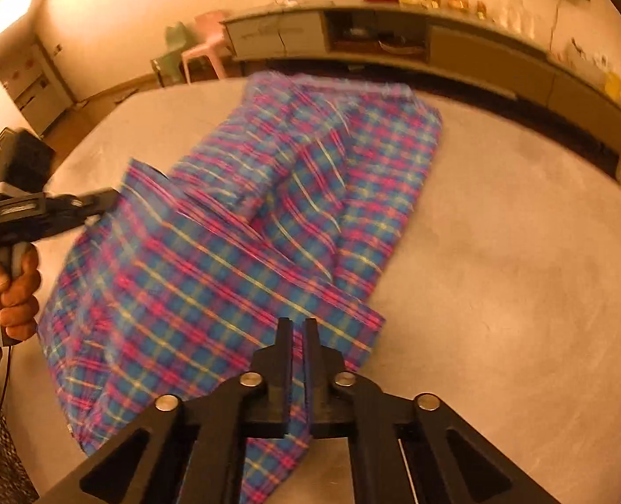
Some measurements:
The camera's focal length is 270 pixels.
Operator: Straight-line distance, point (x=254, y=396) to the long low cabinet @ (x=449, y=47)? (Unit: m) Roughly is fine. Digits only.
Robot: 1.4
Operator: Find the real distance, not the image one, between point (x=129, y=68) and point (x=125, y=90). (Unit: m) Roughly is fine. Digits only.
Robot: 0.3
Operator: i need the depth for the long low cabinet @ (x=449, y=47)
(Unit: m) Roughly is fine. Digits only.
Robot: 0.8
